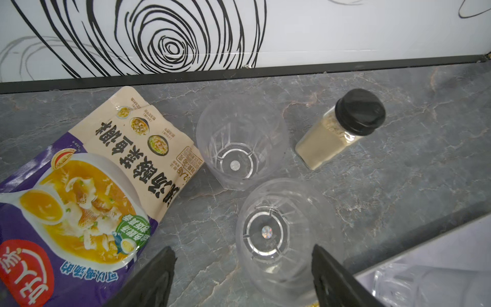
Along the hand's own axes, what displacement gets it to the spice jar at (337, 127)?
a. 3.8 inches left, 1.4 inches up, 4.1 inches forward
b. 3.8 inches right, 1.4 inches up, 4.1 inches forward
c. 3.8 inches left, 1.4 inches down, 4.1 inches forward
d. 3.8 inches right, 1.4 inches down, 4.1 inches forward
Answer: b.
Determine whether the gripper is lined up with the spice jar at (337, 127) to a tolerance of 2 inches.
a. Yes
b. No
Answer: b.
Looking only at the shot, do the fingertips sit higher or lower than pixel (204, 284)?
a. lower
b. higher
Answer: b.
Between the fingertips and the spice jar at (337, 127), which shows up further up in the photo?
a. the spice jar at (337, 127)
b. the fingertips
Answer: a.
